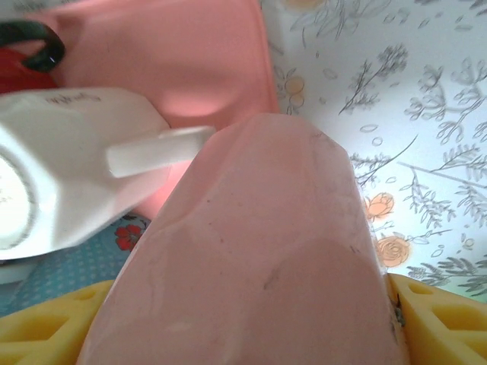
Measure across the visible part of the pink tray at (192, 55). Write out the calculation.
Real span: about 14.5 cm
Edge pixels: (61, 64), (270, 64)
Span in pixels = 270 - 61 = 209 px
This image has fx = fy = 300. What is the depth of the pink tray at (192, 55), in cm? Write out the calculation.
Depth = focal length * real span / span in pixels = 300 * 14.5 / 209 = 20.8 cm
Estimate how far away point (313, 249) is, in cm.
6.5
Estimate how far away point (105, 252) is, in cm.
18.1
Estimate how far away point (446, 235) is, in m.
0.219
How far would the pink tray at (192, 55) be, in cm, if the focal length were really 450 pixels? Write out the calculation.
Depth = focal length * real span / span in pixels = 450 * 14.5 / 209 = 31.2 cm
